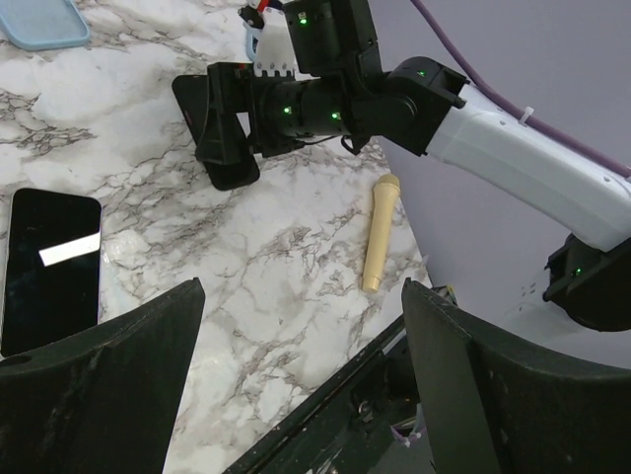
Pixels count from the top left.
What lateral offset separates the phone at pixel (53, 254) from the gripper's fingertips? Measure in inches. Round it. Left 9 in.
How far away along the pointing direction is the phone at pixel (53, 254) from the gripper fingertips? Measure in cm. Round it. 13 cm.
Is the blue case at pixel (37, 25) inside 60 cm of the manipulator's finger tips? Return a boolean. True
